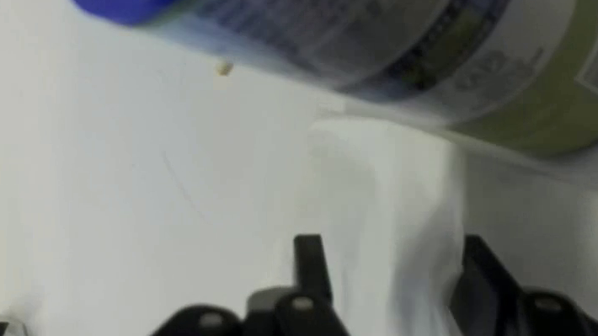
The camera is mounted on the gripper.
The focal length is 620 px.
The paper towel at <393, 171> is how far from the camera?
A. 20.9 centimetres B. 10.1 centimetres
A.
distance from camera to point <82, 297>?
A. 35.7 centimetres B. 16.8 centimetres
A.
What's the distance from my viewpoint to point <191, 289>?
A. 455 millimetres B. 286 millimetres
B.
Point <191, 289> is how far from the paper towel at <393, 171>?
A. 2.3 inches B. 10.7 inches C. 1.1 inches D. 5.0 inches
D.
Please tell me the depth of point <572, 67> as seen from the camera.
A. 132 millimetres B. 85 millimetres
A.
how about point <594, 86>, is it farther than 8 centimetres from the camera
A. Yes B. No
A.
